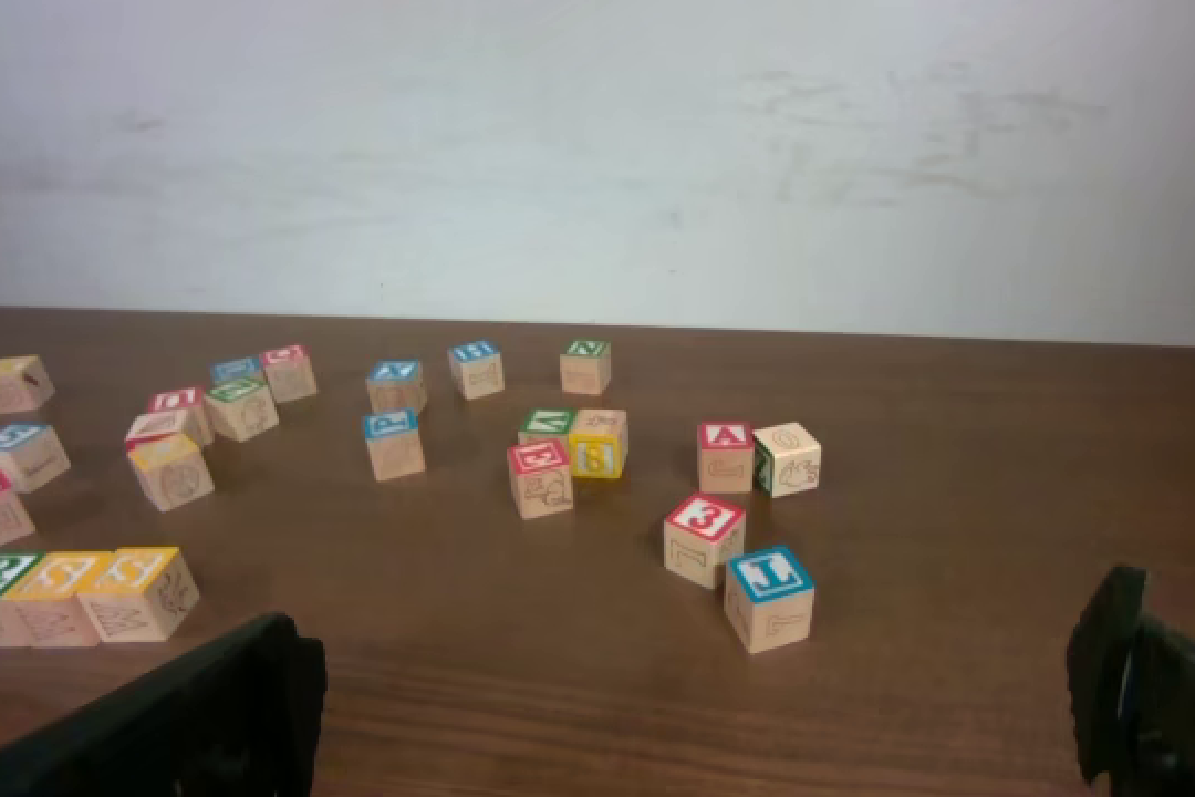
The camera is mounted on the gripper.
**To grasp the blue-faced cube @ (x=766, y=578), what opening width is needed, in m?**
Around 0.041 metres across.

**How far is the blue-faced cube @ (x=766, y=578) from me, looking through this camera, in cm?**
It's roughly 31.5 centimetres from the lens.

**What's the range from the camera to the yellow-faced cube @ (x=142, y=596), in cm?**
31.4 centimetres, roughly.

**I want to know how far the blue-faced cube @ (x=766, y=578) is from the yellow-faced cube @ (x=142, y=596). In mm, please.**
It's about 275 millimetres.

